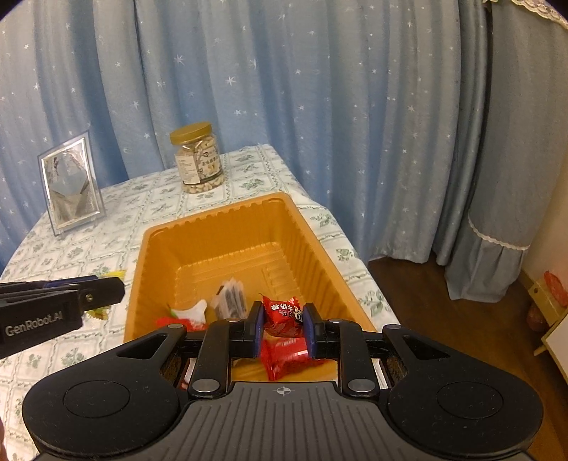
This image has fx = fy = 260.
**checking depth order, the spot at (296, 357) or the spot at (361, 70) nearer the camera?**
the spot at (296, 357)

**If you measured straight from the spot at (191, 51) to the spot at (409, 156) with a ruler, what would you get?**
around 93.3 cm

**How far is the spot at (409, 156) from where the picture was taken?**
around 100.8 cm

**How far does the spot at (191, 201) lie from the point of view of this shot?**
around 52.5 cm

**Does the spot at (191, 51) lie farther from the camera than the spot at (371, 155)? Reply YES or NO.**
NO

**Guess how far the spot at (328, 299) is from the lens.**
around 24.4 cm

